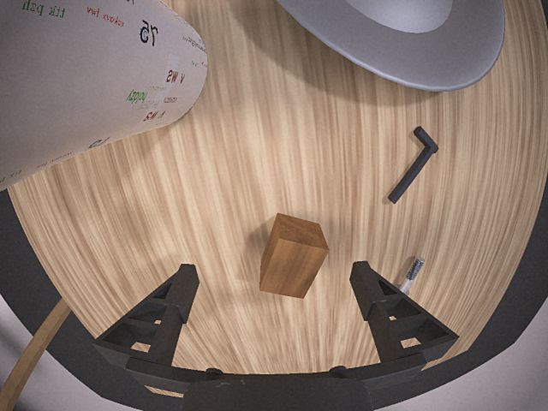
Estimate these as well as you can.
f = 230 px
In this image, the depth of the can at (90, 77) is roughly 1.3 inches.
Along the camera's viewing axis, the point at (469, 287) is 7.4 inches out.
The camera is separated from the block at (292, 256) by 4.8 inches.
